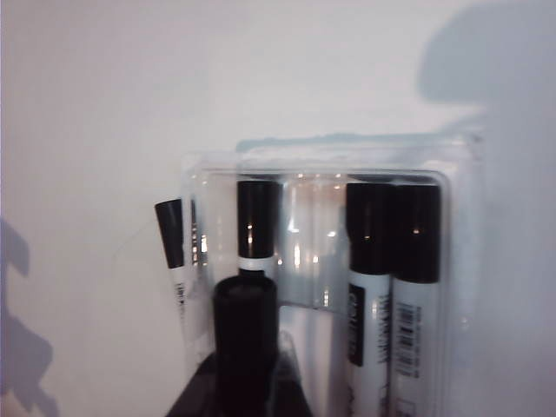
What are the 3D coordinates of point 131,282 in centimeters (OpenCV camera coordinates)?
(-8.8, 4.4, 23.0)

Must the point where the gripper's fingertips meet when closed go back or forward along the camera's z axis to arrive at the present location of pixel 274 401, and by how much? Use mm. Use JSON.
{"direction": "back", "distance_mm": 18}

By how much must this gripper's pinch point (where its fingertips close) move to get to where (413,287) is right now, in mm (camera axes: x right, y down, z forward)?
(52, -10, 36)

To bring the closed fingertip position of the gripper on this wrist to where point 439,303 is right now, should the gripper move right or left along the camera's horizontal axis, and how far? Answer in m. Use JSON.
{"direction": "right", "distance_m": 0.060}

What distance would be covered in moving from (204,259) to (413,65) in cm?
12.8

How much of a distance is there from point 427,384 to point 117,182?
0.189 meters

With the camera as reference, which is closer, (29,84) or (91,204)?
(91,204)

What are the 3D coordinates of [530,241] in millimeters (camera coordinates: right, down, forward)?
(80, 11, 129)

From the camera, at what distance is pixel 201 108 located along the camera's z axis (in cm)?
19.5

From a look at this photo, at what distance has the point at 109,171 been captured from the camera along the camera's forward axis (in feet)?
0.764

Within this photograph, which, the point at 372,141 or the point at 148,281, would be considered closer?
the point at 372,141

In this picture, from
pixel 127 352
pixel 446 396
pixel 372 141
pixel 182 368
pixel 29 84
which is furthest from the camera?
pixel 29 84

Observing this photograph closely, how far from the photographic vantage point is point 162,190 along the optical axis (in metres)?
0.212

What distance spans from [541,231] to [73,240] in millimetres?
253

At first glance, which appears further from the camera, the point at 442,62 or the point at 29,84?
the point at 29,84

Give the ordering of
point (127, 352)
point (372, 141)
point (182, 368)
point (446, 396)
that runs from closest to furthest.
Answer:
point (446, 396) → point (372, 141) → point (182, 368) → point (127, 352)

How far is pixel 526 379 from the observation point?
130 millimetres

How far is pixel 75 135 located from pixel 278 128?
0.148 m

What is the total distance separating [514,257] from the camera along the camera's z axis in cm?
13.1

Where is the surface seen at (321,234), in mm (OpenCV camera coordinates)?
(16, 12, 166)

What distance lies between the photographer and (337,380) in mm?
166

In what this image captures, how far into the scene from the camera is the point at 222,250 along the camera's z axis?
0.631ft

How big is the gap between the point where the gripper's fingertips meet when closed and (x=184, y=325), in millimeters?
125

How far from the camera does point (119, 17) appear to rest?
220mm

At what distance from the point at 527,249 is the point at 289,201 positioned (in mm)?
90

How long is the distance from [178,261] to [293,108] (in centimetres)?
9.1

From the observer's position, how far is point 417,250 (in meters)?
0.131
